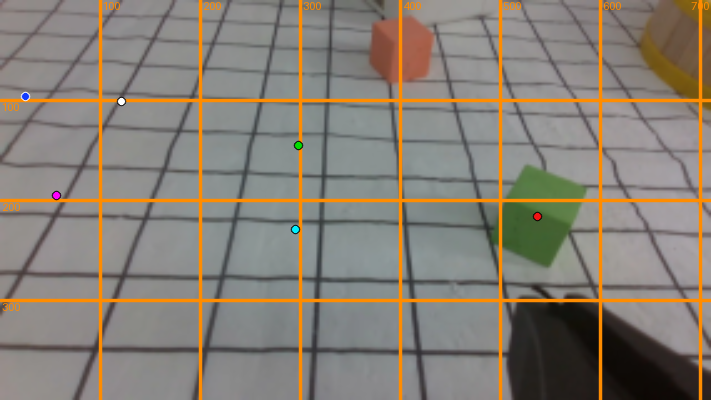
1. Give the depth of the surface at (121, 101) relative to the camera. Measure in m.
0.350 metres
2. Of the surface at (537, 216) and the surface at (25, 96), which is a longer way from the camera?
the surface at (25, 96)
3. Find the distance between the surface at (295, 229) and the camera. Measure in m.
0.276 metres
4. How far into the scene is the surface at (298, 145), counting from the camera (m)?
0.329 metres
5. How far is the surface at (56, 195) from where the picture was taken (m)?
0.281 metres
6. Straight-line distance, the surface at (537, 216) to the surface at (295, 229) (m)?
0.127 metres
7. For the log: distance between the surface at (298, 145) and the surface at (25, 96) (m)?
0.194 metres
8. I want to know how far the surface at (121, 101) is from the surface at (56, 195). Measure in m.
0.096 metres
